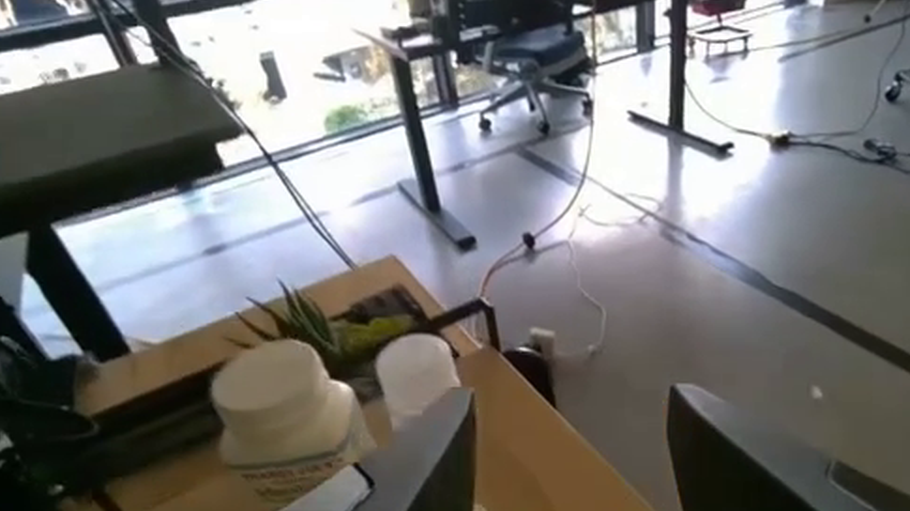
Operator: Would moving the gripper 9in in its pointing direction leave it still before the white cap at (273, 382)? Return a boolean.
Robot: false
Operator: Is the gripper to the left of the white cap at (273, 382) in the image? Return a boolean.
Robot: false
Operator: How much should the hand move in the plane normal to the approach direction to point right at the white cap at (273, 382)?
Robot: left: 4.0in, down: 1.9in
